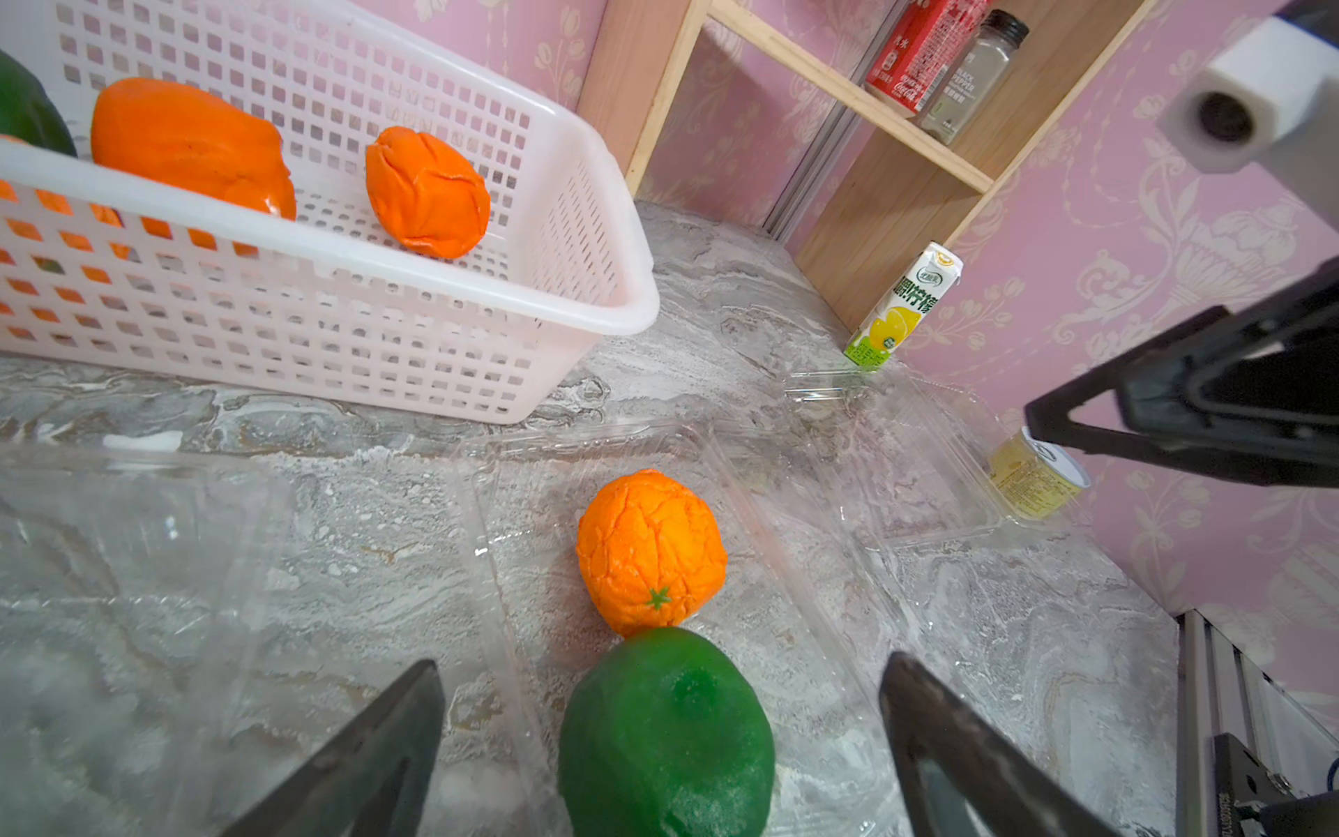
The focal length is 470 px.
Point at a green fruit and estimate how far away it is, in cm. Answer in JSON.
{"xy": [667, 754], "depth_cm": 14.0}
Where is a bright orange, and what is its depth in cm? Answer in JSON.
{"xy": [648, 536], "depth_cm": 19.0}
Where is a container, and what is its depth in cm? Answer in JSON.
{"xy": [541, 475], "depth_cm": 25.8}
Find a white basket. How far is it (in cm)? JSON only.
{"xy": [314, 309], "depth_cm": 17.5}
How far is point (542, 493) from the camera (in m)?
0.250
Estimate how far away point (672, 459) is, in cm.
31.4
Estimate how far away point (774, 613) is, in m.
0.266
